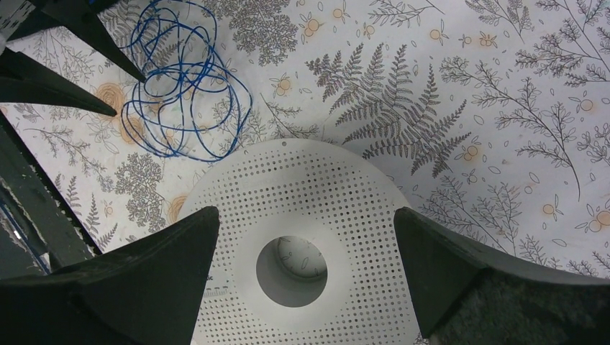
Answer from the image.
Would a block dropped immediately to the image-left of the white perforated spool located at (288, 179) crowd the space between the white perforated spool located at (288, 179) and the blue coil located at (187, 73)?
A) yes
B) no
A
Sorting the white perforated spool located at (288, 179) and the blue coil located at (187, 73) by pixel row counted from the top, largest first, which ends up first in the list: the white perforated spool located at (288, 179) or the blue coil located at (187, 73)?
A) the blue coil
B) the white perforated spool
B
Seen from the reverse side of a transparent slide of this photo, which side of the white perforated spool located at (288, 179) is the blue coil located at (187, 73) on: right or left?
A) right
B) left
A
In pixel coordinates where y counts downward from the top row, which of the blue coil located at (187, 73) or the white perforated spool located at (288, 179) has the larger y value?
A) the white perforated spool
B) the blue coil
A
